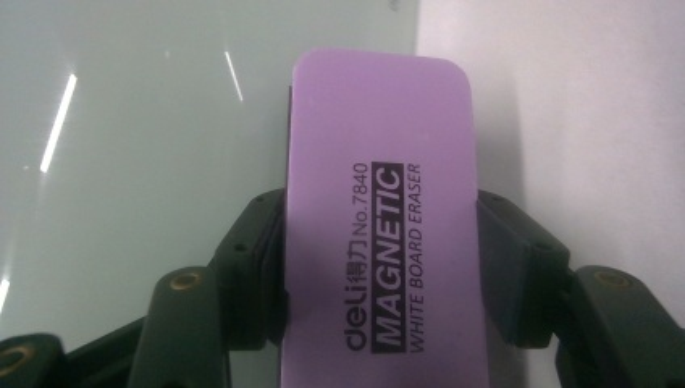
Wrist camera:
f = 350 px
Report the depth value at the spot at pixel <522, 299>. Give it in mm.
It's roughly 68 millimetres from the lens.

Give me the depth of the spot at pixel <367, 286>. Give it in mm.
76 millimetres or so.

Is the spot at pixel <542, 244> nearer the camera than the spot at pixel <493, 354>, or is it the reverse?
the spot at pixel <542, 244>

camera to the spot at pixel <304, 348> distance pls
Give it in mm.
It's roughly 72 millimetres from the lens.

Where along the depth axis is the spot at pixel <446, 122>, counting from the camera, in mm?
That's 86 millimetres.

Guess how far the spot at pixel <317, 131> is from the lens. Give it in mm.
The spot at pixel <317, 131> sits about 81 millimetres away.

Kindly provide the distance between the spot at pixel <493, 354> and the spot at pixel <522, 299>. Give it in mm.
Roughly 37 millimetres.

